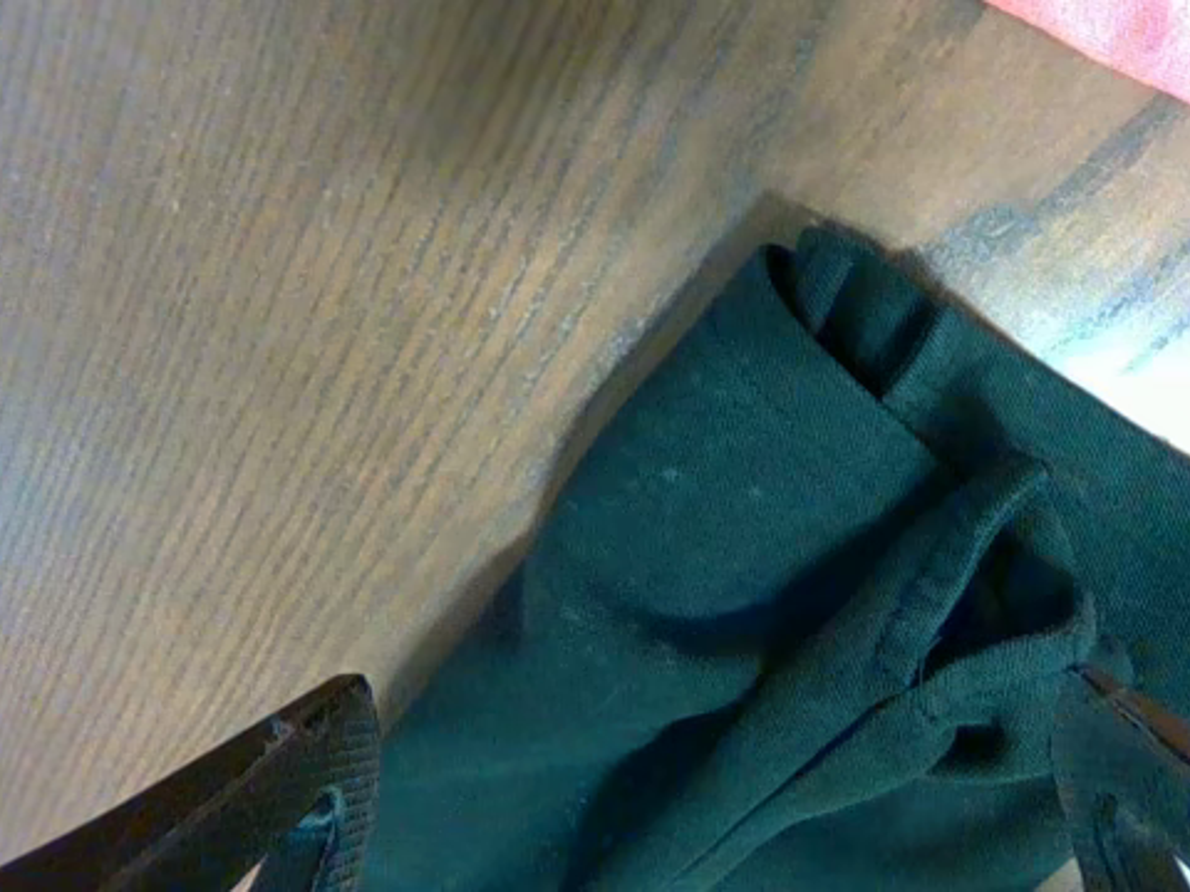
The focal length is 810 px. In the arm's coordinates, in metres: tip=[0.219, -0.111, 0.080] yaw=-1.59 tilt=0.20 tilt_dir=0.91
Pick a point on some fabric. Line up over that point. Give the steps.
Fabric: at (868, 529)
Going straight down, the gripper lands at: (766, 514)
Error right in the picture ≈ 0.020 m
Error up in the picture ≈ -0.004 m
Picture right, in the arm's axes = (cos(yaw), sin(yaw)) = (cos(-1.59), sin(-1.59)) = (-0.019, -1.000)
Picture up, in the arm's axes = (-sin(yaw), cos(yaw)) = (1.000, -0.019)
Move = error right · picture right + error up · picture up = 0.020 · (-0.019, -1.000) + (-0.004) · (1.000, -0.019) = (-0.004, -0.020) m
New position = tip + move = (0.219, -0.111) + (-0.004, -0.020) = (0.215, -0.131) m
Length of the move = √((-0.004)² + (-0.020)²) = 0.02040 m
Already lined up (within 0.02 m)? 0.02040 ≥ 0.02, so no
